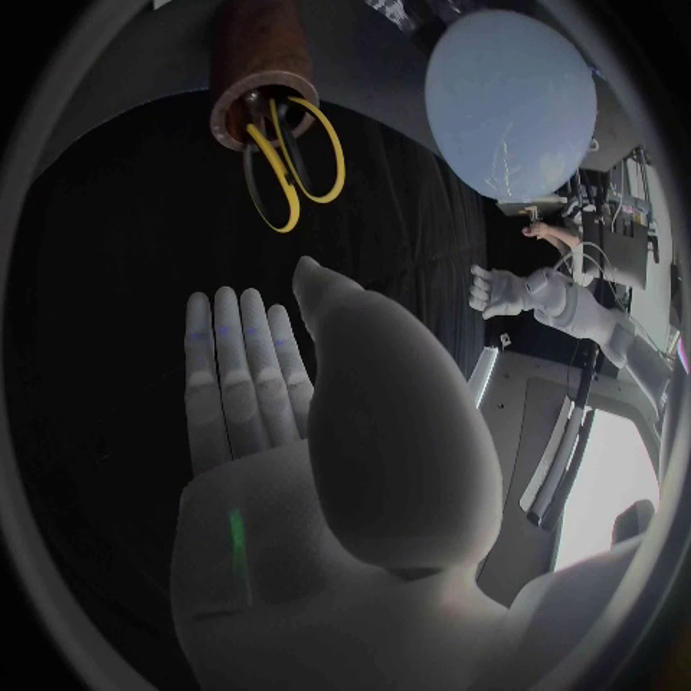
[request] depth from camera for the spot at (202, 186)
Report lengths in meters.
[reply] 0.359m
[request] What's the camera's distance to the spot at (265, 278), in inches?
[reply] 19.8in
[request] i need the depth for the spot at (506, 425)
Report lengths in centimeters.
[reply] 148.0cm
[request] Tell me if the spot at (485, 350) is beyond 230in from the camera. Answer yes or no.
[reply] No
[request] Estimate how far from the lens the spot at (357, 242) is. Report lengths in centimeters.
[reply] 70.0cm
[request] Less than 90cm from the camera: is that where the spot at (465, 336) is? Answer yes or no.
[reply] No
